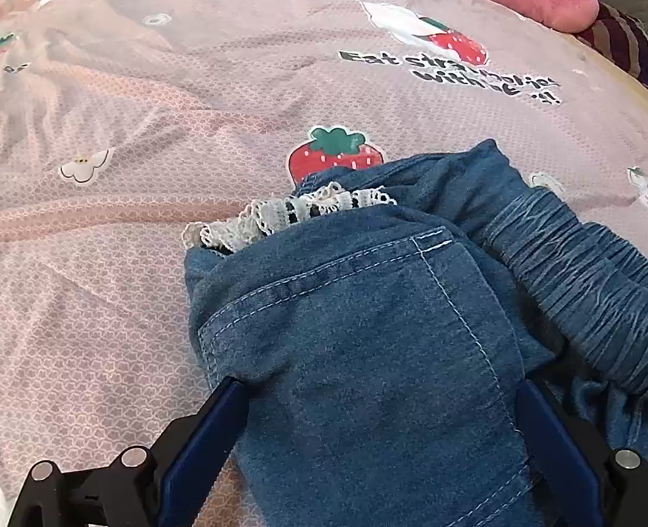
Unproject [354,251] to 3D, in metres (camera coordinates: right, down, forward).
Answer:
(0.009, -0.004, 0.111)

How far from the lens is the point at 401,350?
0.10 meters

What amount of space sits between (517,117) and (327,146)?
7.36 inches

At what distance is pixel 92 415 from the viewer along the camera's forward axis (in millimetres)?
109

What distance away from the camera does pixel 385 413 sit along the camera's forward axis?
88 mm

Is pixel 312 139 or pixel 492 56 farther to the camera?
pixel 492 56

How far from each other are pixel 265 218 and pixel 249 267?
2.5 centimetres

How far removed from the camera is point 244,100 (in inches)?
8.98

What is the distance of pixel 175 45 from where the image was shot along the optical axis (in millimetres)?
265

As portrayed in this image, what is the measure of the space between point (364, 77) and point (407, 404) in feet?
0.85

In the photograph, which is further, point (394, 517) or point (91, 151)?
point (91, 151)

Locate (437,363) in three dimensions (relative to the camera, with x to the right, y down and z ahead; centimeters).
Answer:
(3.0, 2.7, 9.3)

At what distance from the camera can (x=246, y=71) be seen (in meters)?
0.25

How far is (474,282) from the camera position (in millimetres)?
104

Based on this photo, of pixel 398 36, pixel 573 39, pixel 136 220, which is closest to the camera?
pixel 136 220

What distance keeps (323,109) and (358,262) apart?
0.17m

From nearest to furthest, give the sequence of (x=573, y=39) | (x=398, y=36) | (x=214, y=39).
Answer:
1. (x=214, y=39)
2. (x=398, y=36)
3. (x=573, y=39)

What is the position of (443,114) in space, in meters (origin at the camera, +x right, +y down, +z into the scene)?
(0.087, -0.115, 0.254)

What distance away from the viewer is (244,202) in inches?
7.04

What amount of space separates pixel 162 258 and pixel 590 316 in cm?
16.7

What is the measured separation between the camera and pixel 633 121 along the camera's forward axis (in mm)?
363

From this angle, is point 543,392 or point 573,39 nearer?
point 543,392

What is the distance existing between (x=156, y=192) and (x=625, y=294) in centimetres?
20.8
